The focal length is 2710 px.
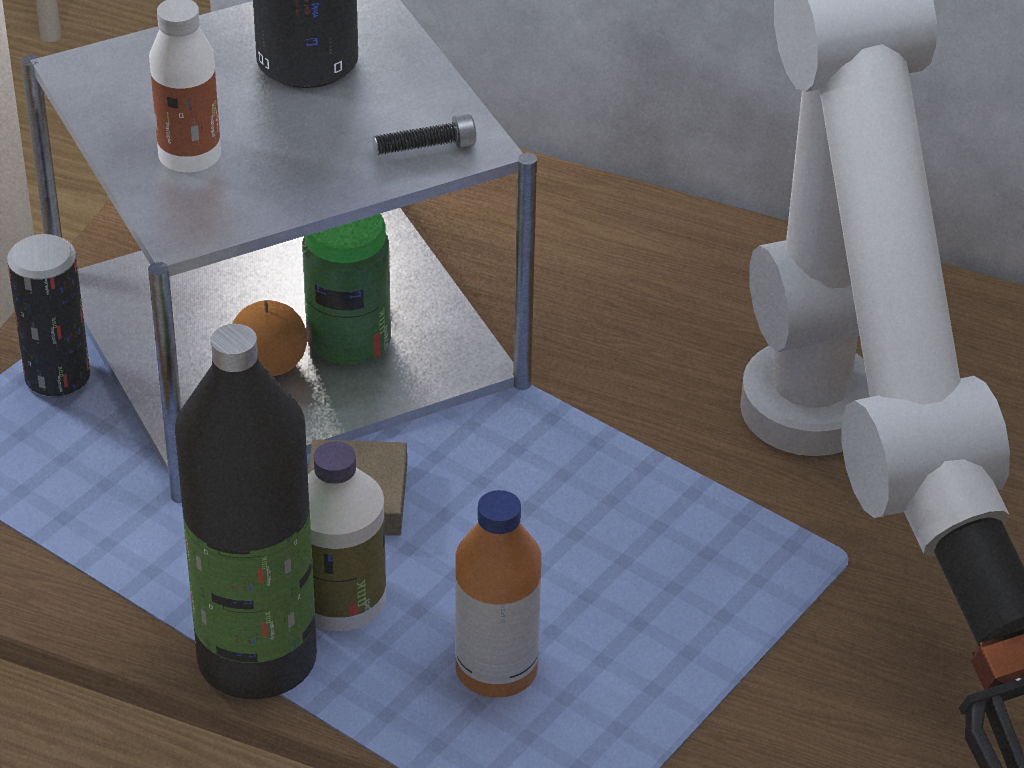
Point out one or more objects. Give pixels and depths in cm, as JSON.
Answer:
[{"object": "can", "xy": [49, 315], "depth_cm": 212.7}]

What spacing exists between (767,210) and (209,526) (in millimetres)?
733

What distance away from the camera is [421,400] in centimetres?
218.0

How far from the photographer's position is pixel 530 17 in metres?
2.354

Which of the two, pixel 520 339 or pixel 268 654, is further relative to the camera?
pixel 520 339

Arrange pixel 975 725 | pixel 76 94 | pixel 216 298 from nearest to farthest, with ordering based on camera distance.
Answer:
pixel 975 725, pixel 76 94, pixel 216 298

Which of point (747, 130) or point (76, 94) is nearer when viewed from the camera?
point (76, 94)

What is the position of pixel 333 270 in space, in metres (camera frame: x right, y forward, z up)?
(-0.140, 2.135, 0.089)

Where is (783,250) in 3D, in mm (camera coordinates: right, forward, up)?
(208, 2075, 102)

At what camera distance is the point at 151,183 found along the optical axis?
6.642 feet

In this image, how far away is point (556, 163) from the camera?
242.8 centimetres

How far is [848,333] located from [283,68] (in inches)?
18.97

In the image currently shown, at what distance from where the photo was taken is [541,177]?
2.413 m

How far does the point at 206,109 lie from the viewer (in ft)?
6.575

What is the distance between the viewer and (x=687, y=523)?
6.886 ft

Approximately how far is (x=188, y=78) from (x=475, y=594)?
432 mm

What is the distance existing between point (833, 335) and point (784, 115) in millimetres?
295

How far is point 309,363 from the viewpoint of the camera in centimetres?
221.1
